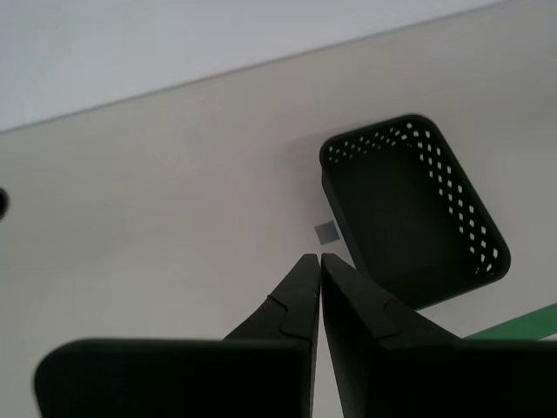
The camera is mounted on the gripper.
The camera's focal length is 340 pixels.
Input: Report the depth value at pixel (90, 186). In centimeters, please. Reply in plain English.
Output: From the lens, pixel (90, 186) is about 41.4 cm away.
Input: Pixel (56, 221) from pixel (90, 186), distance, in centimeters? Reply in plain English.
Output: The real-world distance between pixel (56, 221) and pixel (90, 186) is approximately 5.5 cm.
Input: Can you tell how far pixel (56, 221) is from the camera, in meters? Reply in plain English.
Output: The z-distance from the camera to pixel (56, 221) is 0.397 m.
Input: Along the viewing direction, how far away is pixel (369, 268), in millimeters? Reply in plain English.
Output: The depth of pixel (369, 268) is 366 mm.
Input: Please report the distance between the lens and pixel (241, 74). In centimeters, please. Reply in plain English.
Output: Relative to the camera, pixel (241, 74) sits at a depth of 47.7 cm.
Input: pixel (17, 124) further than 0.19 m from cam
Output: Yes
